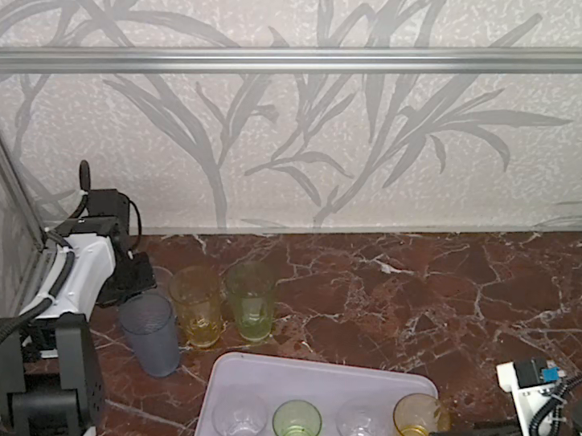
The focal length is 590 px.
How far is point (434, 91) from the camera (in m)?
1.044
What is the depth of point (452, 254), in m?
1.213
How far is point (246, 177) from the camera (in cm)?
118.3
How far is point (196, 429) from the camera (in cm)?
94.3
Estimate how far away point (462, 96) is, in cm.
105.1
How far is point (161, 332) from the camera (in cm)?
92.2
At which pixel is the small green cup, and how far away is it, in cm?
(295, 421), 93.0 cm
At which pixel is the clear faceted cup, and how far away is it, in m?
(240, 415), 0.898 m
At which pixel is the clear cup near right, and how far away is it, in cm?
(362, 427), 95.5 cm
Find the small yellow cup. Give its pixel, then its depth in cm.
(411, 424), 92.9 cm
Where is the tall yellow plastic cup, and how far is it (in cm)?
(202, 309), 99.8 cm
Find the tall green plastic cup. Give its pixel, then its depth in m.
(252, 300), 1.000 m
